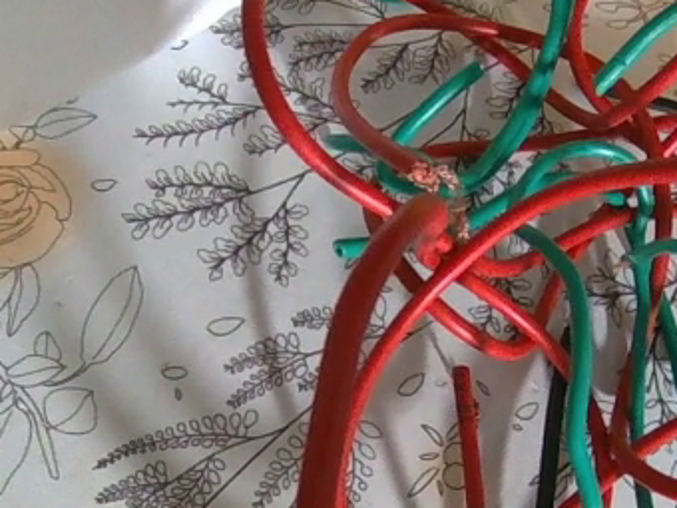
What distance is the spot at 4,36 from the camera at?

119 millimeters

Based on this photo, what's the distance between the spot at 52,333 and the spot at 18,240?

20 millimeters

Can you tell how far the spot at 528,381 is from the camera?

153 millimeters

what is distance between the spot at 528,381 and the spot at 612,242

40 millimeters

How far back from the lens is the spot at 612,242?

172 millimeters

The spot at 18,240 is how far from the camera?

141 millimeters

